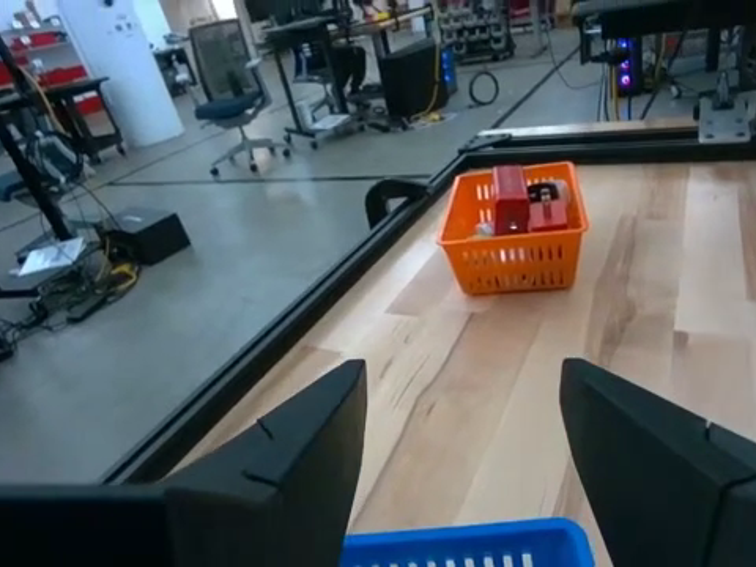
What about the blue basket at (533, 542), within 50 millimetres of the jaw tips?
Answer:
no
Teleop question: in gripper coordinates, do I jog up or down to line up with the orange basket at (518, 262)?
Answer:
down
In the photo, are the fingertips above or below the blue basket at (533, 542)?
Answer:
above
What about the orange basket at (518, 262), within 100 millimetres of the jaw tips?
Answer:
no
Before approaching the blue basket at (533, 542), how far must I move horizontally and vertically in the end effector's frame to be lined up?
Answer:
right 30 millimetres, down 93 millimetres
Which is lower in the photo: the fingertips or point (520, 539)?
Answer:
point (520, 539)
